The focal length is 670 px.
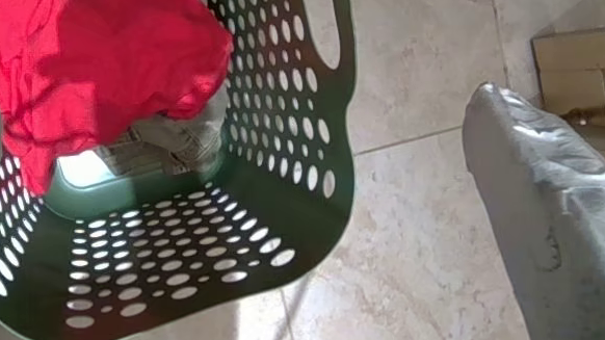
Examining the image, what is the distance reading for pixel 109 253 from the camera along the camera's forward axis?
60.5 cm

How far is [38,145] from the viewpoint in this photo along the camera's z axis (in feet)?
1.846

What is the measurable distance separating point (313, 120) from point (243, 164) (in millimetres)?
185

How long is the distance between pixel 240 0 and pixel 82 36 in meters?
0.146

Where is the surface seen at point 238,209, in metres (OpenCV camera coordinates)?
(-0.064, 0.038, 0.647)

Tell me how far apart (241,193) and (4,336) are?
313 mm

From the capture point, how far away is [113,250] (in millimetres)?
611

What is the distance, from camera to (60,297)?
1.657ft

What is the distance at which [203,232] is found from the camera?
0.627 meters

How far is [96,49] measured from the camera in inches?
21.45

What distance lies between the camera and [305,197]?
572mm

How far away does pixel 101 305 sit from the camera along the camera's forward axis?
49.7 cm

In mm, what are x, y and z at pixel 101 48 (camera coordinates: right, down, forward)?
(-171, -103, 546)

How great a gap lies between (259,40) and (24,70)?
0.670 feet
